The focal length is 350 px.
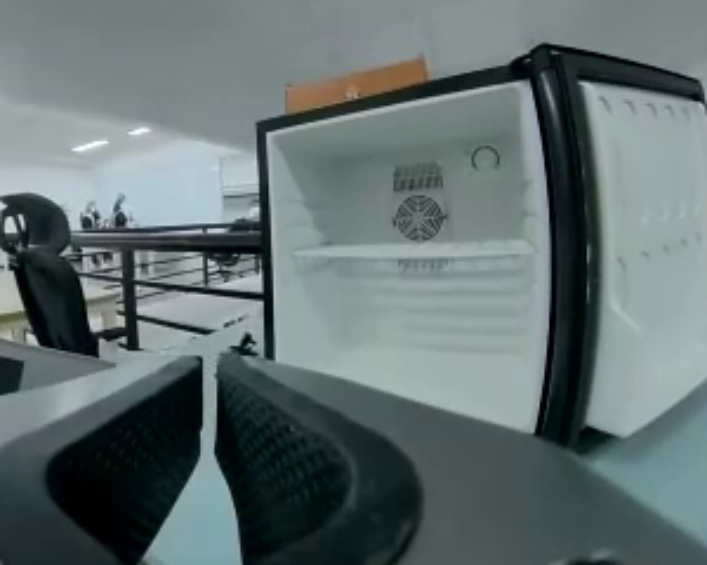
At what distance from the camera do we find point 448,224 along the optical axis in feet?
2.102

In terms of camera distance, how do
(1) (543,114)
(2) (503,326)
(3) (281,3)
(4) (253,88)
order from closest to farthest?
(1) (543,114) < (2) (503,326) < (3) (281,3) < (4) (253,88)

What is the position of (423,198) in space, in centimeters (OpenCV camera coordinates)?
(12.6, -14.2, 64.7)

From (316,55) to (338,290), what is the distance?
403.0 centimetres

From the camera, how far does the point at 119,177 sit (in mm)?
4091

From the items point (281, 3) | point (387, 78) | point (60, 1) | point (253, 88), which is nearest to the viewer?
point (387, 78)

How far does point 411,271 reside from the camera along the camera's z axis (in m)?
0.680

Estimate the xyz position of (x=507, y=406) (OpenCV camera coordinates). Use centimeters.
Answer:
(20.1, 16.1, 49.0)

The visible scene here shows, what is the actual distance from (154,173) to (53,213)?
446.2 centimetres

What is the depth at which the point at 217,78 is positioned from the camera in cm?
326.7

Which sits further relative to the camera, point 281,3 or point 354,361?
point 281,3

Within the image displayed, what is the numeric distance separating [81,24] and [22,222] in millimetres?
2637

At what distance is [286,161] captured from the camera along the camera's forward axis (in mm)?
548

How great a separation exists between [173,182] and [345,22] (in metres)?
3.220

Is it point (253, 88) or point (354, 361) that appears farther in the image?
point (253, 88)

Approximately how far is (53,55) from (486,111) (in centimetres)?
309.7

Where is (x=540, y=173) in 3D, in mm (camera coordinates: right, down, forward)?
(217, -110, 404)

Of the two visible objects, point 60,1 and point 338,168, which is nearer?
point 338,168

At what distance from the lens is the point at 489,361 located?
632 mm

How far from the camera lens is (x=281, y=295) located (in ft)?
1.830

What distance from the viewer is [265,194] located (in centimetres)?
53.0

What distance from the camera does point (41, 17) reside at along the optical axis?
1472 millimetres

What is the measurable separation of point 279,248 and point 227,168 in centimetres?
487.6
